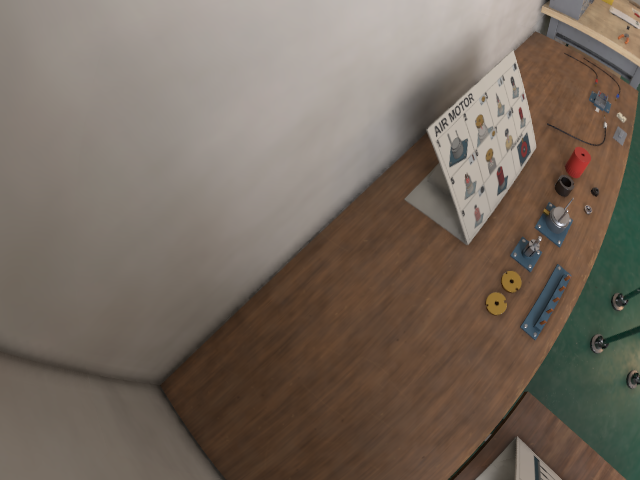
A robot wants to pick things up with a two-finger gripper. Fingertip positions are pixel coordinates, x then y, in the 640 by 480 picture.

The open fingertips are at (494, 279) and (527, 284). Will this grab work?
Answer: Yes

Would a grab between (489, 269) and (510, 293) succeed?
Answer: No

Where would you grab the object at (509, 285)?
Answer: [[500, 270], [521, 294]]

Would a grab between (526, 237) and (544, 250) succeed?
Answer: Yes

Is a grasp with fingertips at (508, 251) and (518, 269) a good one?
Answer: No

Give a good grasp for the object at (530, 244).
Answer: [[526, 236], [543, 251]]

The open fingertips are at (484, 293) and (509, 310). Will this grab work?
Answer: Yes

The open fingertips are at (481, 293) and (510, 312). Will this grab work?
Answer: Yes

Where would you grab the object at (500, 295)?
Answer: [[480, 297], [511, 310]]

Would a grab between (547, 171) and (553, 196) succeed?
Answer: No

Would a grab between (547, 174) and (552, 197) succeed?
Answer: No

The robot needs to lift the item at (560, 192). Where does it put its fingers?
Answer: [[553, 179], [572, 196]]

